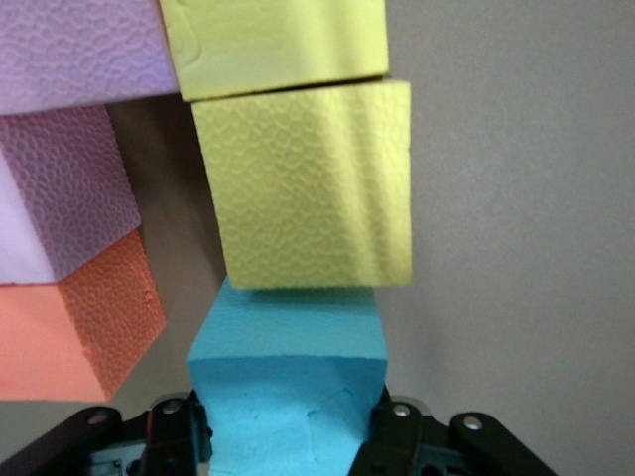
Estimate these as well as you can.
If a scanner bar swept this photo starting at its right side, which would it pass over later, the light blue block located at 288,364 or the orange block located at 75,334? Format: JSON
=> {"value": "the orange block"}
Reading the picture as a north-up map, is the yellow block located at 308,166 further south than the orange block located at 75,334? Format: JSON
=> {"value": "no"}
If the orange block located at 75,334 is dragged toward the yellow block located at 308,166, which side of the orange block located at 75,334 trails, left or right? Format: JSON
=> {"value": "left"}
If the photo were rotated 180 degrees, would the yellow block located at 308,166 be to the left or right of the purple block located at 71,54? Format: JSON
=> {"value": "left"}
Trimming the image from the top edge downward, which of the light blue block located at 288,364 or the purple block located at 71,54 stays visible longer? Format: JSON
=> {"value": "the light blue block"}
